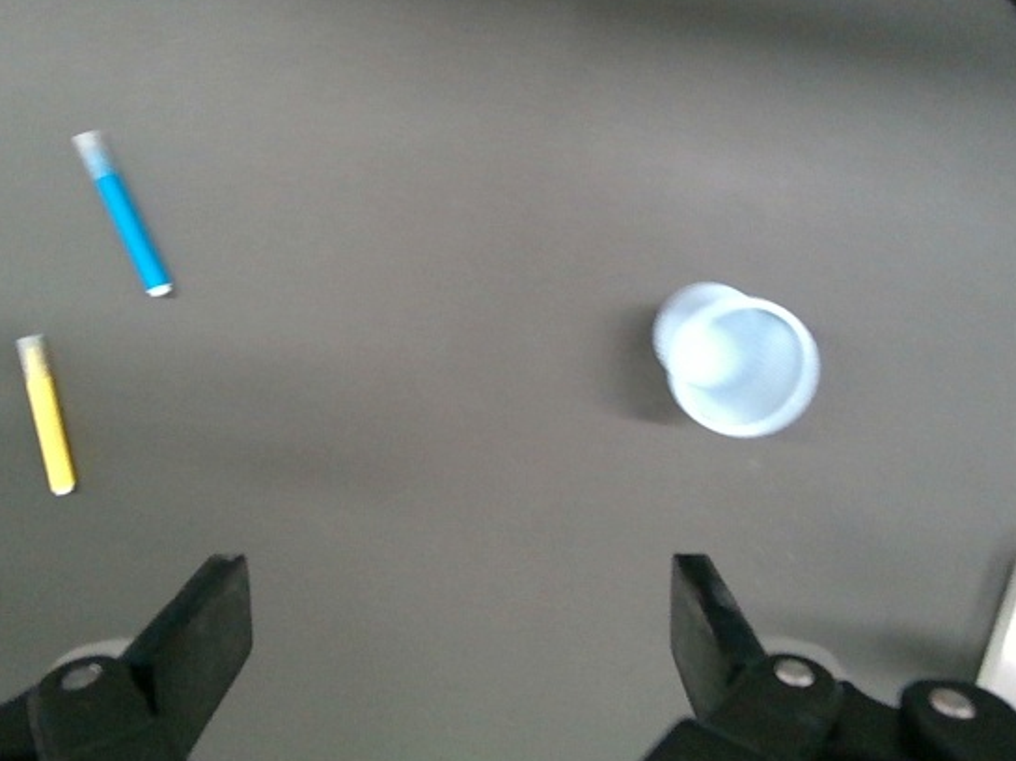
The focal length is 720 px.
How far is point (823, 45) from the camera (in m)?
0.516
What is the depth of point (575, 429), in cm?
57.3
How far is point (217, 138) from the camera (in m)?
0.546
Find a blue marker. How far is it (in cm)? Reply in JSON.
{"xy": [97, 159], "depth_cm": 54.8}
